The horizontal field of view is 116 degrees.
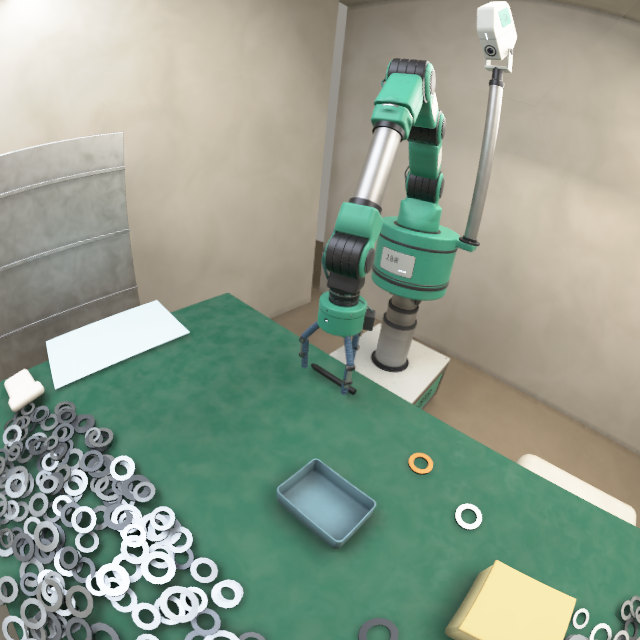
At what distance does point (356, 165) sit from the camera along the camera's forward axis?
2.207 meters

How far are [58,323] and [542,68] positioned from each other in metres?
2.725

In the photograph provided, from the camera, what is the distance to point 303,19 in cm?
139.8

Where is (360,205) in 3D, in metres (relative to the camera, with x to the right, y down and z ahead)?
(0.076, -0.214, 0.565)

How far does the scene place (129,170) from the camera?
1211mm

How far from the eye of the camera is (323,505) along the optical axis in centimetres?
47.9

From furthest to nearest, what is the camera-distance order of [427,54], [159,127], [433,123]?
1. [427,54]
2. [159,127]
3. [433,123]

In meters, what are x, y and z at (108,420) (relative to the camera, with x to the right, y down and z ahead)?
(-0.465, 0.221, 0.566)

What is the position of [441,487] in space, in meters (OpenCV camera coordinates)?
(0.232, 0.320, 0.518)

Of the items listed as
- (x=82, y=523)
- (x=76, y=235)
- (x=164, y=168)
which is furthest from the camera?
(x=164, y=168)

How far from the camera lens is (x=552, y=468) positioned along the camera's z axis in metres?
1.116

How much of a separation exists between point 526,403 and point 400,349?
1.150m

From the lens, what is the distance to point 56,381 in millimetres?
616

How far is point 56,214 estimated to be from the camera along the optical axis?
80.6 centimetres

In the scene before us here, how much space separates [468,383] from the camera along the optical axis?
193.6 centimetres

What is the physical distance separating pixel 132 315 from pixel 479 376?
6.851ft

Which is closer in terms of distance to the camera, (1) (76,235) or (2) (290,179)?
(1) (76,235)

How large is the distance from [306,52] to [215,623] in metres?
2.521

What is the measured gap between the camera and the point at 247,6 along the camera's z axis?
1.126 m

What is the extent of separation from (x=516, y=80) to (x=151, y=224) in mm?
2221

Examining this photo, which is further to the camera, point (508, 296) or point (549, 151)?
point (508, 296)

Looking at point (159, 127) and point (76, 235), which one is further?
point (159, 127)

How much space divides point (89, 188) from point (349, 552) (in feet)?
4.270
